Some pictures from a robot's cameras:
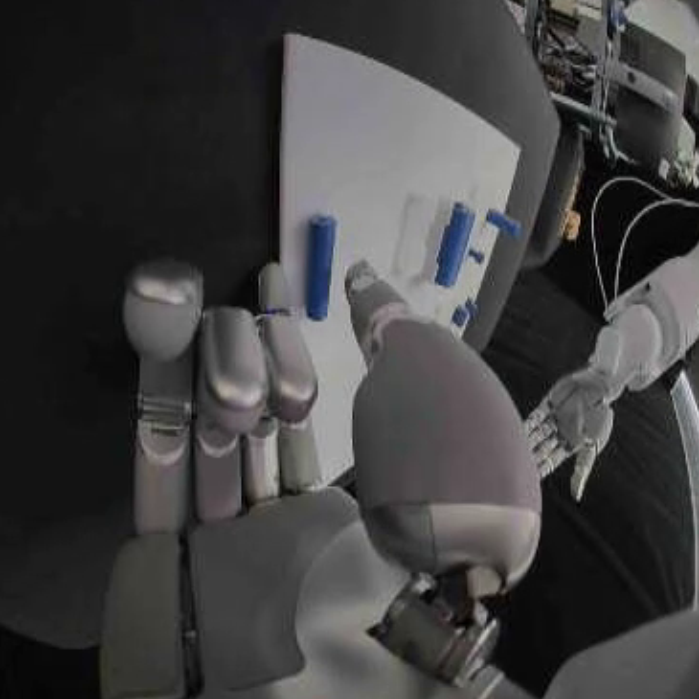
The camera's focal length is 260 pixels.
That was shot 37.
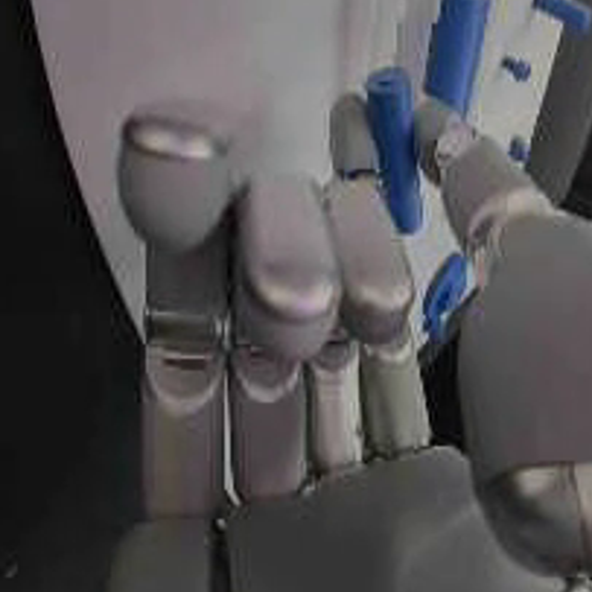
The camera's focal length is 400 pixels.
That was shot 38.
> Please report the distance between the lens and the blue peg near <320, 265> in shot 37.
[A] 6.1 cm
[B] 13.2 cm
B
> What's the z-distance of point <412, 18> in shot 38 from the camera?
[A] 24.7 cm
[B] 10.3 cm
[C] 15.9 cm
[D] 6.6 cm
C
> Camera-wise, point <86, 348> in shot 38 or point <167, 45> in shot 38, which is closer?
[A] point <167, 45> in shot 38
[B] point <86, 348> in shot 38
A
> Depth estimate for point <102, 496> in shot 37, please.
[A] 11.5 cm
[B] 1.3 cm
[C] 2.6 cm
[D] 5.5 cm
A
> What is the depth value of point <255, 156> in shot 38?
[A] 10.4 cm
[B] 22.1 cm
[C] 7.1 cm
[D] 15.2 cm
D
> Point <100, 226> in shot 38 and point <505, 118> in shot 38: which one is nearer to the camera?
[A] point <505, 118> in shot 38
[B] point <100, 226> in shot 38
B
